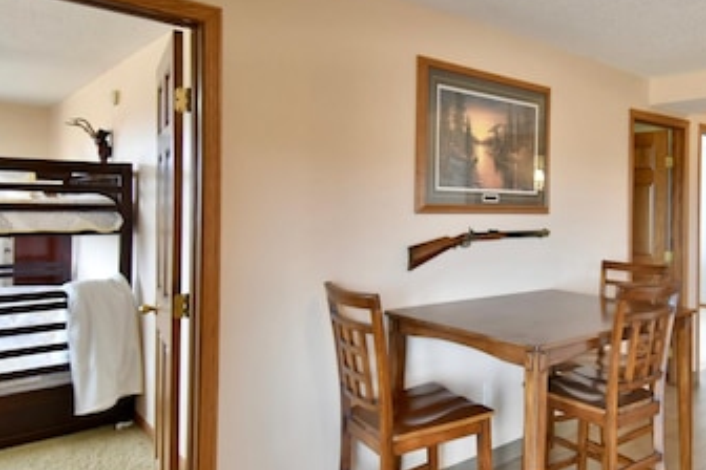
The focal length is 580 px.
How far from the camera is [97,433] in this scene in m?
3.79

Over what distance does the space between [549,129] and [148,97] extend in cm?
230

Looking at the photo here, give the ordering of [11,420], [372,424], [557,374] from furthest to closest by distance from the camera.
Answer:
1. [11,420]
2. [557,374]
3. [372,424]

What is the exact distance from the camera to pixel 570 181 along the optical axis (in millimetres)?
3271

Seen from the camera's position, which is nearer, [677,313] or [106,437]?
[677,313]

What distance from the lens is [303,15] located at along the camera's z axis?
234 centimetres

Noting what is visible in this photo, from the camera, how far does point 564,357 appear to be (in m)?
2.02

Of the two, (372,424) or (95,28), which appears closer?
(372,424)

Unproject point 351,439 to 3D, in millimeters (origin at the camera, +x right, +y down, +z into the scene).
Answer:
(20, 799, 2358)

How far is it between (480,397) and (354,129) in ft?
5.00

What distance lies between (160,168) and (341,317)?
1.12 m

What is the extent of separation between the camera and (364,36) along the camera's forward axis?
8.15 feet

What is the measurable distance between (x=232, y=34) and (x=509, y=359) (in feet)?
5.03

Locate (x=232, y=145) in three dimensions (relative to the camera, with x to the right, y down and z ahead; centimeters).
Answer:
(-41, -33, 221)

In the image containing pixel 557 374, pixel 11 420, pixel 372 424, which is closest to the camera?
pixel 372 424

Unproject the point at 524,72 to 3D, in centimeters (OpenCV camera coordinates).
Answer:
(94, -88, 300)

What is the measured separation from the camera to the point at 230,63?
86.5 inches

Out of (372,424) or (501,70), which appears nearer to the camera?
(372,424)

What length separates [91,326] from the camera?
144 inches

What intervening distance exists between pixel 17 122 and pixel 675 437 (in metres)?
6.14

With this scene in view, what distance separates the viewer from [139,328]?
12.5ft

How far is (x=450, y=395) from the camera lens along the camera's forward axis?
7.77ft

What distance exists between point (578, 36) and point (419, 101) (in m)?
1.02
